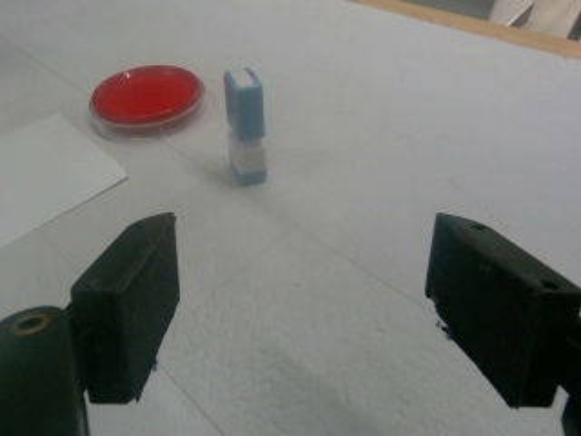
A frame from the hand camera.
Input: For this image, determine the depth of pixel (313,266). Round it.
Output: 19 centimetres
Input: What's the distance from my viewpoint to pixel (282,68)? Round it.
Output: 33 centimetres
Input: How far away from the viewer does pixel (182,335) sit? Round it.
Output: 16 centimetres
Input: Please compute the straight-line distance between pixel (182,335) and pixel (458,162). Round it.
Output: 19 centimetres
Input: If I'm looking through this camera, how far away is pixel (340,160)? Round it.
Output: 24 centimetres
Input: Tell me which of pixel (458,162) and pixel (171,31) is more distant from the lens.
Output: pixel (171,31)
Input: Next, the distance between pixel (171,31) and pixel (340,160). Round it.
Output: 25 centimetres
